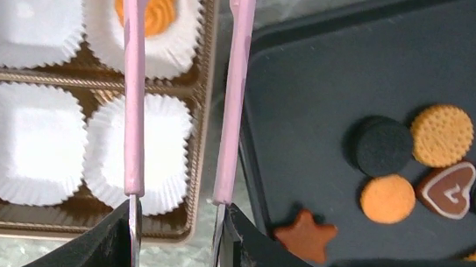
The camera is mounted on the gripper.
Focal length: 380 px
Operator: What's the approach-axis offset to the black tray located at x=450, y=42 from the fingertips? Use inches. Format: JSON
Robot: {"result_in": 6.7}
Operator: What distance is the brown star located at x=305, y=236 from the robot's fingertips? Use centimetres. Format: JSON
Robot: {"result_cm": 18.4}
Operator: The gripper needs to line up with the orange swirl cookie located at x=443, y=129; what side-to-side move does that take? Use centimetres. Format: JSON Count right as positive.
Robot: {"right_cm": 19.4}
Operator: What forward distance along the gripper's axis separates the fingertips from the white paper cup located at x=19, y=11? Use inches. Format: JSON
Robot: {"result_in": 6.1}
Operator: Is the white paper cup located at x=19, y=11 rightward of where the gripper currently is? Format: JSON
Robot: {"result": false}
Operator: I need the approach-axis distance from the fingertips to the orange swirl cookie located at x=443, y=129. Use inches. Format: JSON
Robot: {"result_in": 4.8}
